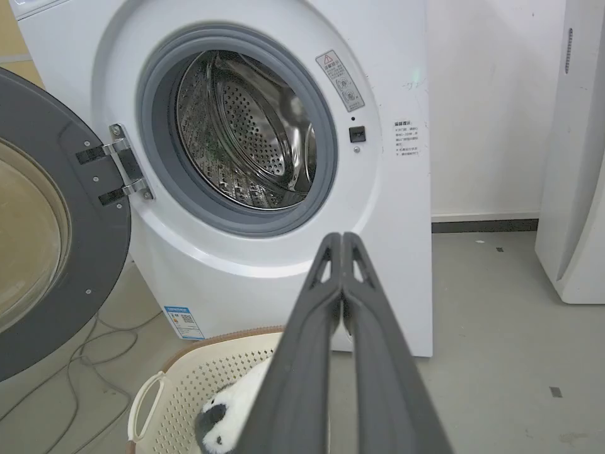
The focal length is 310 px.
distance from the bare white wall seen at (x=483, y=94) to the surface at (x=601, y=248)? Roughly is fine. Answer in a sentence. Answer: The real-world distance between the bare white wall seen at (x=483, y=94) and the surface at (x=601, y=248) is approximately 47 cm.
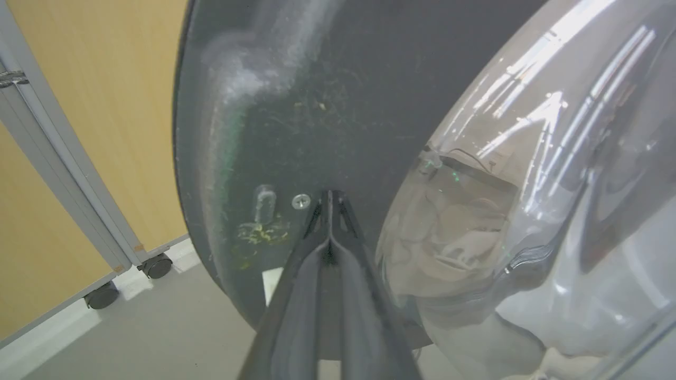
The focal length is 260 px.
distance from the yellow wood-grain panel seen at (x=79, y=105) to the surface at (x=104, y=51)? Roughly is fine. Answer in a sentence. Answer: The real-world distance between the yellow wood-grain panel seen at (x=79, y=105) and the surface at (x=104, y=51) is approximately 11 cm.
